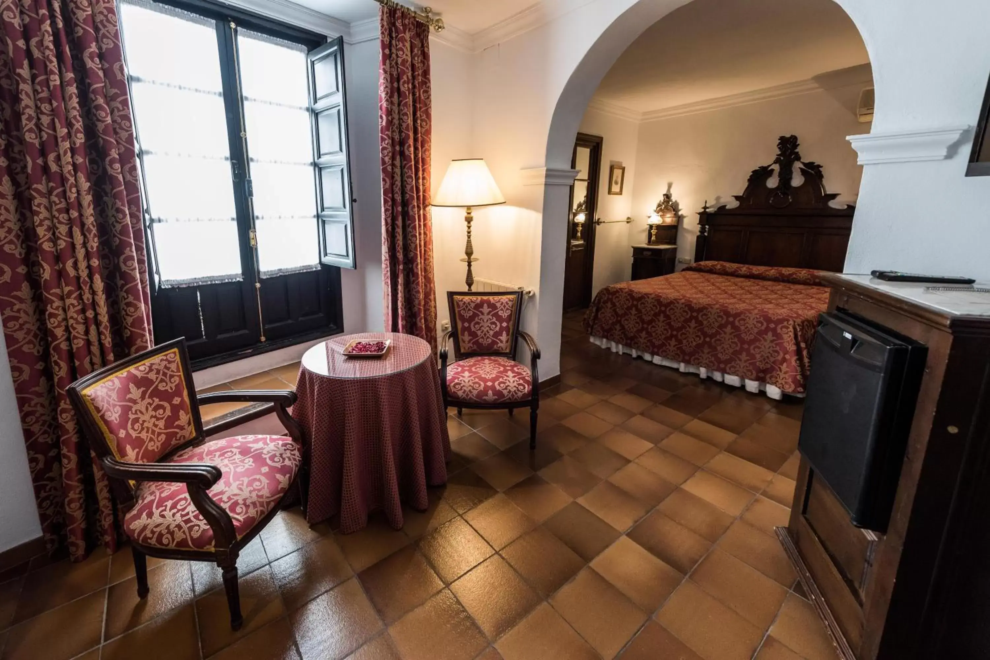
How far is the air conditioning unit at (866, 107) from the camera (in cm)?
404.7
